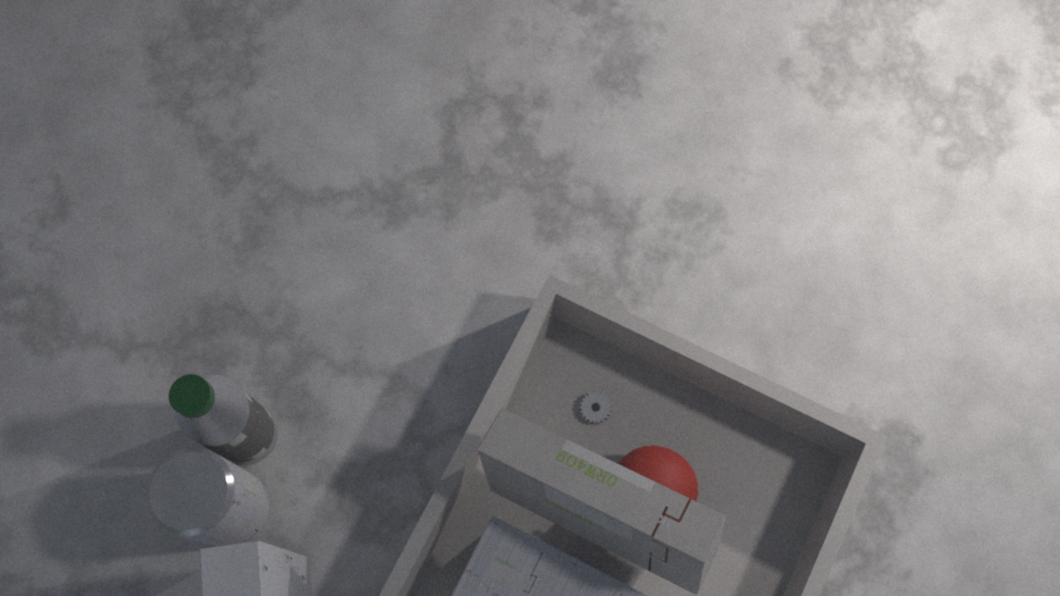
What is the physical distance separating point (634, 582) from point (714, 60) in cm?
49.3

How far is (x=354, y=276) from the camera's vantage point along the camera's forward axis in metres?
1.01

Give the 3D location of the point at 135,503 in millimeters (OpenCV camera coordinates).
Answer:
(-336, 175, 952)

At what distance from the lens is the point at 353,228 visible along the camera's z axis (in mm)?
1022

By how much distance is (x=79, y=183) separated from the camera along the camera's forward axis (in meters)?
1.04

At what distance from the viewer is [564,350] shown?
98.4cm

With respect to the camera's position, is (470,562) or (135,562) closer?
(470,562)

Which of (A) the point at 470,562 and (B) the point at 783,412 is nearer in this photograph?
(A) the point at 470,562

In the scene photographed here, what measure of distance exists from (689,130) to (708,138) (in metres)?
0.02

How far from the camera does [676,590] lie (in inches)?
36.41

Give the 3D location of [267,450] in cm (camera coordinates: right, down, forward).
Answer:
(-22.3, 13.0, 95.3)

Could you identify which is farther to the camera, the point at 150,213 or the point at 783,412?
the point at 150,213

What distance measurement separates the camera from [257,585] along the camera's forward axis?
76.1 cm

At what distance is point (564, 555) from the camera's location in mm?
859

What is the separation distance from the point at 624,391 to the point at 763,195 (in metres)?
0.23

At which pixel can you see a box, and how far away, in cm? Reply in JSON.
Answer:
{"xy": [601, 501], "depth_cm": 79.1}

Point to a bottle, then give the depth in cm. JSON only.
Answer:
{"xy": [223, 418], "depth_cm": 83.6}

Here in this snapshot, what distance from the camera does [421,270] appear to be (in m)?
1.01

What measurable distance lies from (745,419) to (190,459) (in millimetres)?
459
